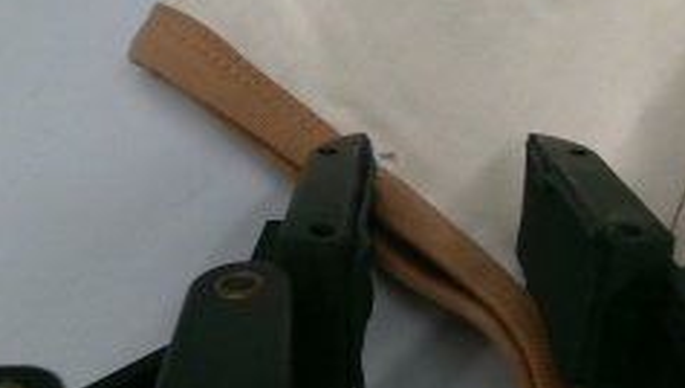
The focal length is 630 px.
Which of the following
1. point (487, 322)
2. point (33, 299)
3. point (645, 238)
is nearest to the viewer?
point (645, 238)

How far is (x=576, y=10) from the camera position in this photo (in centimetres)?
11.9

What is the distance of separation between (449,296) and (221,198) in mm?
45

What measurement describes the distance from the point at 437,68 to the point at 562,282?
0.160ft

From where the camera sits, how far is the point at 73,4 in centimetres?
13.0

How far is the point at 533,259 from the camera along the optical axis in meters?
0.09

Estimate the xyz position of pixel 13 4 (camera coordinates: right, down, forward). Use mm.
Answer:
(-65, -38, 131)

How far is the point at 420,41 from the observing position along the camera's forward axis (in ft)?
0.38

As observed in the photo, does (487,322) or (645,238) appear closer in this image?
(645,238)

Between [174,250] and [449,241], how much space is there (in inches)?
1.91

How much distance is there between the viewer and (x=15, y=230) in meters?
0.12

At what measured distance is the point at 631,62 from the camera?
0.381 feet

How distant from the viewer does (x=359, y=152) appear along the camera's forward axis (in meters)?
0.09

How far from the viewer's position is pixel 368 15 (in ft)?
0.39

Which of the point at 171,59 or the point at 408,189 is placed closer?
the point at 408,189

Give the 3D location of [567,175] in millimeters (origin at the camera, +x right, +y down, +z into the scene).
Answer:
(30, -3, 82)

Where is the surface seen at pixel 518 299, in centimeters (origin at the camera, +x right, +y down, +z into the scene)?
(2.6, 1.6, 9.1)

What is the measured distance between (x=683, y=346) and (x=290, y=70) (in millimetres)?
76

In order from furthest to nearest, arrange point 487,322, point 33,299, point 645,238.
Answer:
point 33,299
point 487,322
point 645,238

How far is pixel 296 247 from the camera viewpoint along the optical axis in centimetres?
7.2

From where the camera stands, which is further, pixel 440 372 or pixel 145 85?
pixel 145 85

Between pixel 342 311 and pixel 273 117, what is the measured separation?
0.136 feet

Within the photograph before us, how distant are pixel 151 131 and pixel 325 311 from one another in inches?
2.47
